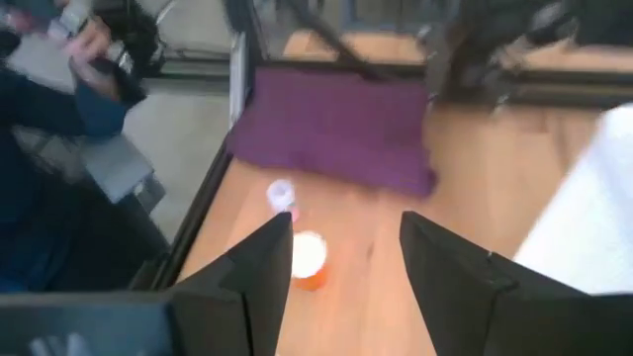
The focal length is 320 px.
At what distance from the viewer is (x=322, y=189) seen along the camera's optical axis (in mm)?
458

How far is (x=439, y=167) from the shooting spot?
45.6cm

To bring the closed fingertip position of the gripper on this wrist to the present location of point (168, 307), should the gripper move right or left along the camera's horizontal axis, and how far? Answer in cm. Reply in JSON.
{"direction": "left", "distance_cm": 2.7}

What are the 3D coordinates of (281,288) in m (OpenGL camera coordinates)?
(-0.010, -0.033, -0.094)

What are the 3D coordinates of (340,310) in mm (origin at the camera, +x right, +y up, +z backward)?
(28, -149, -360)

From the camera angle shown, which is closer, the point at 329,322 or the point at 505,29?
the point at 329,322

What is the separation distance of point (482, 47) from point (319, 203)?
319 mm

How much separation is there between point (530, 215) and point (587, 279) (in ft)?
0.554

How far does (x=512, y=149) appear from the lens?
0.459 metres

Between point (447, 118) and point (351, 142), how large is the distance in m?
0.180

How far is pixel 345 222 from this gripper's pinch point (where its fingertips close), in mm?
318

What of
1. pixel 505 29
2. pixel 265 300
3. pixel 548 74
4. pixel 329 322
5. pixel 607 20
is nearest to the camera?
pixel 265 300

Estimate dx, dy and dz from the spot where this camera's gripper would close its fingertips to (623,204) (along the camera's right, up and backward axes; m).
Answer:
(0.191, 0.001, -0.098)

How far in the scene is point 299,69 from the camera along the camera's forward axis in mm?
541

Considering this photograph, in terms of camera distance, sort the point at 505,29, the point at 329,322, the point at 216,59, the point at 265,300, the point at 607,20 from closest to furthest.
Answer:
the point at 265,300 < the point at 607,20 < the point at 329,322 < the point at 505,29 < the point at 216,59

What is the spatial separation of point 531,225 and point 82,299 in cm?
46.2

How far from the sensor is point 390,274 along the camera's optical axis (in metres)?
0.377

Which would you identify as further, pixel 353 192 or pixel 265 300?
pixel 353 192

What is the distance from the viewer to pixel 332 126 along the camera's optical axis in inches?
18.13

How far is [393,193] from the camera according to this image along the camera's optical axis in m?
0.441

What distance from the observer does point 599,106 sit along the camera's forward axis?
481 mm

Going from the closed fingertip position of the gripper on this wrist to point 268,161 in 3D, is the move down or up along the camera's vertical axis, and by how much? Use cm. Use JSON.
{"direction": "up", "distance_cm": 4.3}

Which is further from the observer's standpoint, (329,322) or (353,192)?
(353,192)

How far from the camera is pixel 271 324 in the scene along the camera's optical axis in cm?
8.8

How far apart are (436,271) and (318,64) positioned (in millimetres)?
542

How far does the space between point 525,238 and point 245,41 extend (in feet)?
1.597

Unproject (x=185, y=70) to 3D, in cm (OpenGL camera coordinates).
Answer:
(-25.8, 21.2, -63.2)
